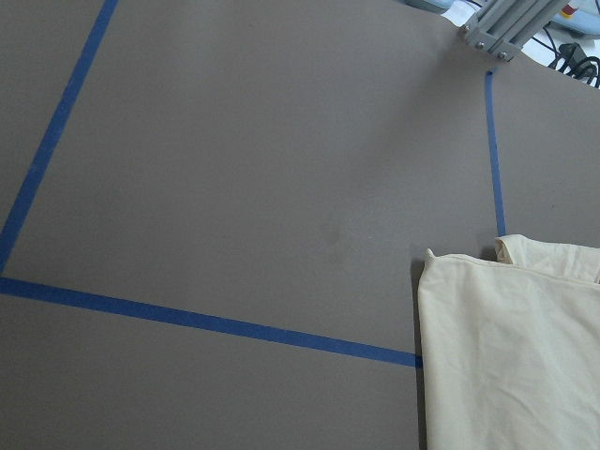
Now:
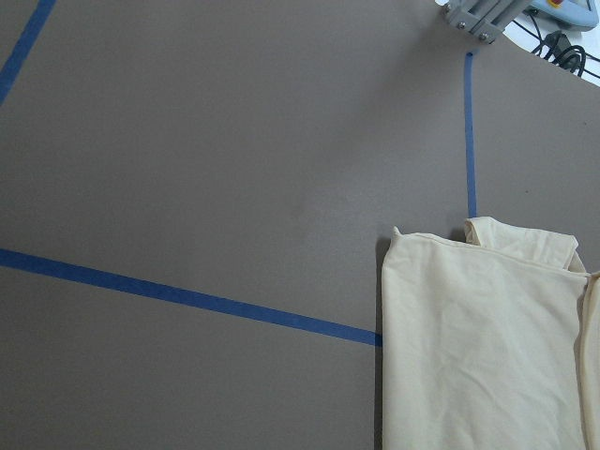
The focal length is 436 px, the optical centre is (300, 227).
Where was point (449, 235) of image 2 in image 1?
[480, 254]
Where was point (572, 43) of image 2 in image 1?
[587, 54]
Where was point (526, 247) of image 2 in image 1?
[556, 263]
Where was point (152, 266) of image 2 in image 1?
[200, 298]
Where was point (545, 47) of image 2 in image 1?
[561, 59]
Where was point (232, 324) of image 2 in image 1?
[279, 352]
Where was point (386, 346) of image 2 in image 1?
[427, 367]
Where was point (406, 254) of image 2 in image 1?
[441, 275]
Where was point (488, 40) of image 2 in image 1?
[507, 58]
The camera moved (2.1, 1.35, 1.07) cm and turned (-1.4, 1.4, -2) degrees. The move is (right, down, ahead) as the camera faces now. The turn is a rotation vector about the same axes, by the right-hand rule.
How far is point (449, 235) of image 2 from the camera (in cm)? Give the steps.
In image 1: (480, 254)
Lens distortion: small
Corrected for the turn = (480, 254) rotated by (1.4, -1.4, 2) degrees = (467, 249)
Disparity in x = 467 − 449 = 18 px
Pixels from centre = 467 − 300 = 167 px
Depth = (focal length × move right − pixels from centre × move ahead) ÷ disparity = (436 × 2.1 − 167 × 1.07) ÷ 18 = (915.6 − 178.69) ÷ 18 = 736.91 ÷ 18 = 40.9 cm
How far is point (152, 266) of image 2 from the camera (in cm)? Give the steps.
In image 1: (200, 298)
Lens distortion: small
Corrected for the turn = (200, 298) rotated by (1.4, -1.4, 2) degrees = (187, 284)
Disparity in x = 187 − 152 = 35 px
Pixels from centre = 187 − 300 = -113 px
Depth = (focal length × move right − pixels from centre × move ahead) ÷ disparity = (436 × 2.1 − (-113) × 1.07) ÷ 35 = (915.6 − (-120.91)) ÷ 35 = 1036.51 ÷ 35 = 29.6 cm
